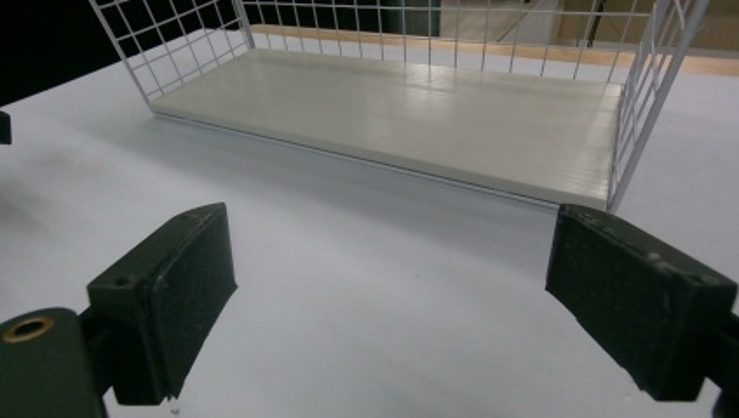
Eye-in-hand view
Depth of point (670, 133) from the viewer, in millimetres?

253 mm

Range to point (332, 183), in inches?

10.1 in

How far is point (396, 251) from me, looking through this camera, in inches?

8.0 in

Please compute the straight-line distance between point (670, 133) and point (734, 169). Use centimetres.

4.6 cm

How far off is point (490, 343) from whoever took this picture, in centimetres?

15.8 cm

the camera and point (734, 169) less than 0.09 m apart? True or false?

False

